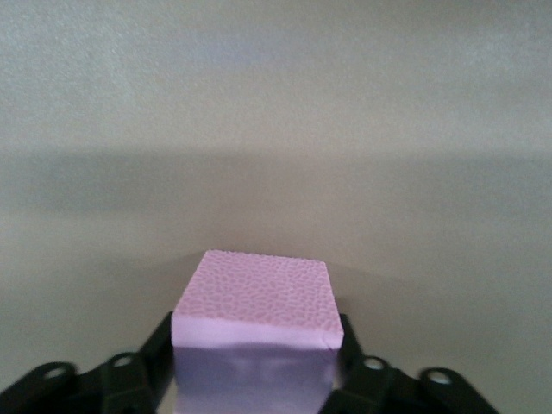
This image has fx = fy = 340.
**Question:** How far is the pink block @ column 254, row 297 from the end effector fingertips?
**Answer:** 4.4 centimeters

